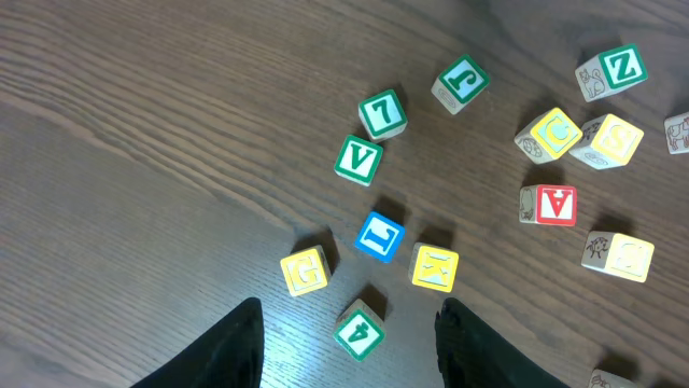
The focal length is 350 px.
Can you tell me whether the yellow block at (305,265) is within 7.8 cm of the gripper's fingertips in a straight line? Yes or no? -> No.
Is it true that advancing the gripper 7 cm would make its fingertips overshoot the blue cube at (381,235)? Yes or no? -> No.
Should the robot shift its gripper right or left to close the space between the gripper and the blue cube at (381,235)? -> Right.
